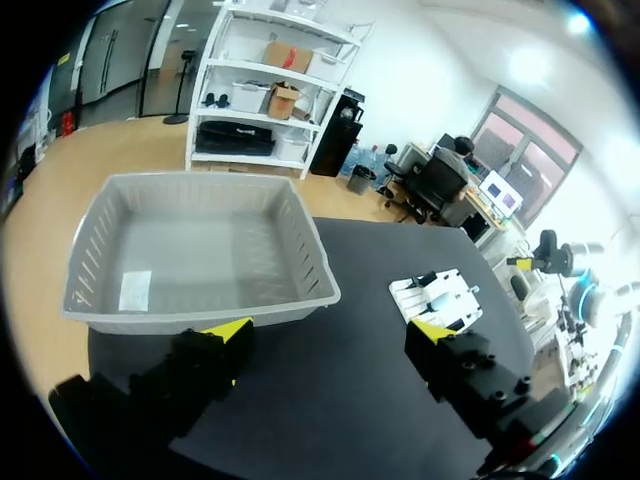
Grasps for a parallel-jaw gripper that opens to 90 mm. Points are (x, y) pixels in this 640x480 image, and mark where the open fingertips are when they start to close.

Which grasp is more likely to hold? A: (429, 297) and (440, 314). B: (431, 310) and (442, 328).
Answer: A

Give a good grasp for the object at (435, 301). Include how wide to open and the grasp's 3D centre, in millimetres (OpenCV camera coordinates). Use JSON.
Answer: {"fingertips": [[429, 296], [440, 315]], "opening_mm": 44, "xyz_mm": [202, 118, 356]}

